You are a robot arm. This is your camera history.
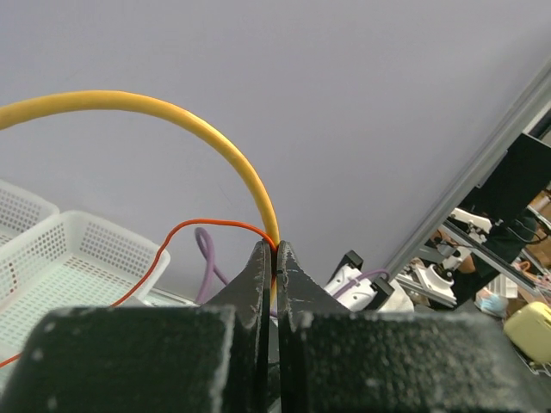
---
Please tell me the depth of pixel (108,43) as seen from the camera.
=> approximately 60.4 cm
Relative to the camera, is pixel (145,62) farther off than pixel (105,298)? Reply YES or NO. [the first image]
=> NO
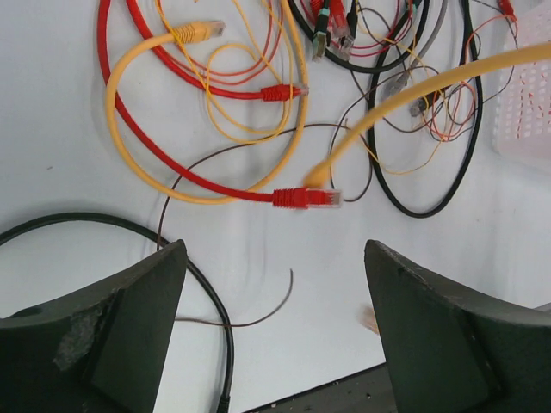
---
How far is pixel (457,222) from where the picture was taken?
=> approximately 45.4 cm
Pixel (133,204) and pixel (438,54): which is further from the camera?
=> pixel (438,54)
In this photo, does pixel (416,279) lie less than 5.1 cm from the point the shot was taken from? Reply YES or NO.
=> NO
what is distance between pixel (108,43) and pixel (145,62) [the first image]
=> approximately 6.9 cm
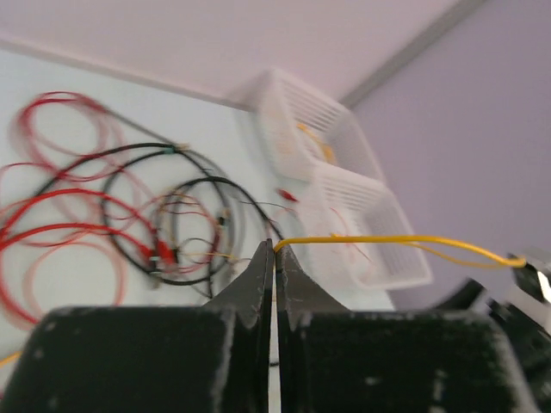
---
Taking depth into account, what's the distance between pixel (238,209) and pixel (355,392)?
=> approximately 59.6 cm
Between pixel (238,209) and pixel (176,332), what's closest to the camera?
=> pixel (176,332)
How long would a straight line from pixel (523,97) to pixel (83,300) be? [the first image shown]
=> approximately 96.8 cm
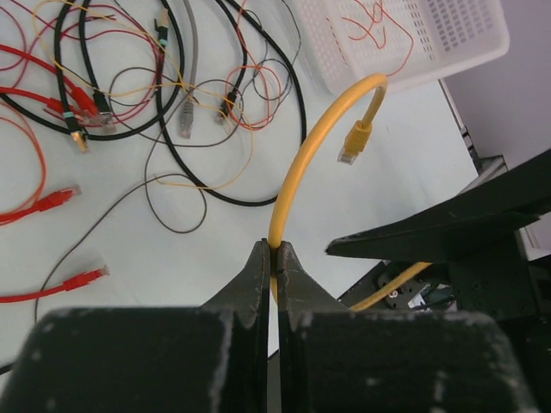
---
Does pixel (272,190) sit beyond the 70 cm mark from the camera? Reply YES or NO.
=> NO
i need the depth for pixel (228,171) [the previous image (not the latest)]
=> approximately 65.1 cm
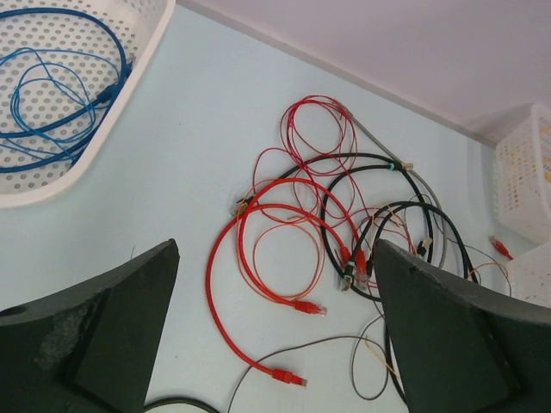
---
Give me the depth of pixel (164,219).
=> approximately 40.9 cm
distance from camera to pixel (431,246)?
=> approximately 55.5 cm
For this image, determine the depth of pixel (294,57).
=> approximately 57.3 cm
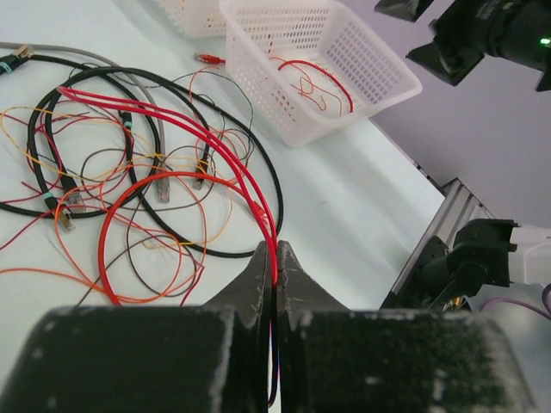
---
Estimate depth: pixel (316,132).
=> approximately 48.6 cm
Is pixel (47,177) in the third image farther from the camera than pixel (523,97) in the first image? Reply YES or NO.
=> NO
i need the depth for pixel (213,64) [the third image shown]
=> approximately 66.0 cm
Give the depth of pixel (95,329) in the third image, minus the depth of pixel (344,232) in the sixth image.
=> -48.3 cm
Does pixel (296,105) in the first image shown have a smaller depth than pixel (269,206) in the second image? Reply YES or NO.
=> NO
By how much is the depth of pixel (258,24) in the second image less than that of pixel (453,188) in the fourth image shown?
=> 32.6 cm
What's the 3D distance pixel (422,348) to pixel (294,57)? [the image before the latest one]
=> approximately 56.1 cm
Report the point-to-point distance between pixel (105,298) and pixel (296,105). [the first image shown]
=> approximately 58.2 cm
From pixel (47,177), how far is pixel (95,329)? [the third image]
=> approximately 47.5 cm
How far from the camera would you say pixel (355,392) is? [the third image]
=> approximately 2.9 cm
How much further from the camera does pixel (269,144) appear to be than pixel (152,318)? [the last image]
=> approximately 50.4 cm
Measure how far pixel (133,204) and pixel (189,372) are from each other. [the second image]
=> approximately 14.5 cm
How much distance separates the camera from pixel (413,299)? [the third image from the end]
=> approximately 55.2 cm
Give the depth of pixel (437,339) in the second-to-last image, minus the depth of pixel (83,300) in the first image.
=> -61.9 cm
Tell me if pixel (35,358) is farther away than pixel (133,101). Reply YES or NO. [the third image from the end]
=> NO
